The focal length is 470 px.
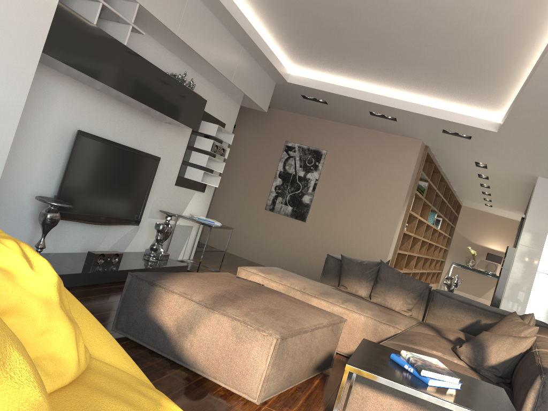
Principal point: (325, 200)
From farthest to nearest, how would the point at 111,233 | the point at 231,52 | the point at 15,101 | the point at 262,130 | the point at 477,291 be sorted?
the point at 477,291, the point at 262,130, the point at 231,52, the point at 111,233, the point at 15,101

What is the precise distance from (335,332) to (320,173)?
441cm

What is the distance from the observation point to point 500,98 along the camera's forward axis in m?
4.77

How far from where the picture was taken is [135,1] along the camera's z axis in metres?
3.36

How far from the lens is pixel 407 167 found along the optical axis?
688 centimetres

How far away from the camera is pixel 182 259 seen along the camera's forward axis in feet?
19.2

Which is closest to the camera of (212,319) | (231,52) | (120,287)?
(212,319)

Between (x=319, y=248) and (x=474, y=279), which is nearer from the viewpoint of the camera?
(x=319, y=248)

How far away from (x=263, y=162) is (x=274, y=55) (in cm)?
271

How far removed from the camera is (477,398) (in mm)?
1650

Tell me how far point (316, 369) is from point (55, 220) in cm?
205

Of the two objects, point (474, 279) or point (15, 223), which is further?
point (474, 279)

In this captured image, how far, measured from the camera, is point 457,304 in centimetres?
413

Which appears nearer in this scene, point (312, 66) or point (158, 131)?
point (158, 131)

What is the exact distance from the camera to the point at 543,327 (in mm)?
3895

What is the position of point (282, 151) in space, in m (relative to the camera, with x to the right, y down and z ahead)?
(-0.70, -0.81, 7.66)

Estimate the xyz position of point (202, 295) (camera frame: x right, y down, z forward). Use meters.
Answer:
(-0.69, 0.53, 2.63)

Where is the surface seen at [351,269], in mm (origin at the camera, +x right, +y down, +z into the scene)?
(239, 636, 4330)

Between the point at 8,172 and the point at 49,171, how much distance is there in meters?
0.34

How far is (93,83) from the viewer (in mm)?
3385

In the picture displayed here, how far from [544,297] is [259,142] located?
16.3 ft

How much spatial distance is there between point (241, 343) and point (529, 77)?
297 cm

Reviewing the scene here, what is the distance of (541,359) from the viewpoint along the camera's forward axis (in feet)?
7.59
